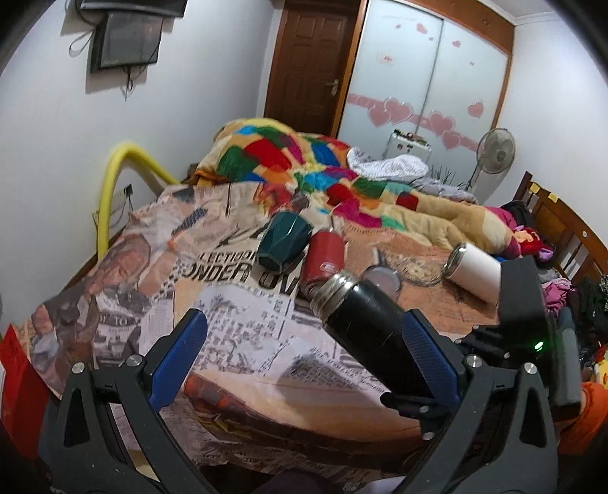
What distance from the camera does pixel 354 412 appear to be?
8.53 inches

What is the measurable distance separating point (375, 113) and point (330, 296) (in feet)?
7.117

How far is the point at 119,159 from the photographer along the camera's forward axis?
83.6 cm

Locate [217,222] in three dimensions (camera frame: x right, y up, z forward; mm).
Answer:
(-235, 63, 603)

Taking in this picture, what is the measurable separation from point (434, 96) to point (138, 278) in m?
2.401

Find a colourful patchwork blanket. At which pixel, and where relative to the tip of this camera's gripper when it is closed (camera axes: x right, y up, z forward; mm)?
(304, 159), offset (0, 394, 809)

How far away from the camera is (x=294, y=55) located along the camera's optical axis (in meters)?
2.046

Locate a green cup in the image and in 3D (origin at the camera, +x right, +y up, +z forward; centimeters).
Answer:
(283, 241), at (-3.1, 0.6, 34.5)

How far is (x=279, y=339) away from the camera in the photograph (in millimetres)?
281

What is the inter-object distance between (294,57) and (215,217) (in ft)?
8.386

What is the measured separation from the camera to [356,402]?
226 millimetres

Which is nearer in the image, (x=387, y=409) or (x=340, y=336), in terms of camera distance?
(x=340, y=336)

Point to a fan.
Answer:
(494,152)

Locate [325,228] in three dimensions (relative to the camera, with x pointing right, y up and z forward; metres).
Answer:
(0.035, 0.028, 0.387)

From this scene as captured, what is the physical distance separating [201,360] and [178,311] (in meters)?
0.108

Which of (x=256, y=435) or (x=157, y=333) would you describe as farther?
(x=157, y=333)

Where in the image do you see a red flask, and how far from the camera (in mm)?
(323, 262), 320 mm

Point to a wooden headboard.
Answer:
(562, 224)

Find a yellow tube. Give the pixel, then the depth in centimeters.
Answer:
(114, 178), 83.2 centimeters

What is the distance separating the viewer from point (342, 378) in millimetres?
250

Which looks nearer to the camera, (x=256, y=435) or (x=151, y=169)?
(x=256, y=435)

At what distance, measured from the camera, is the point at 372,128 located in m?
1.922

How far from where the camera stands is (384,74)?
158.7cm
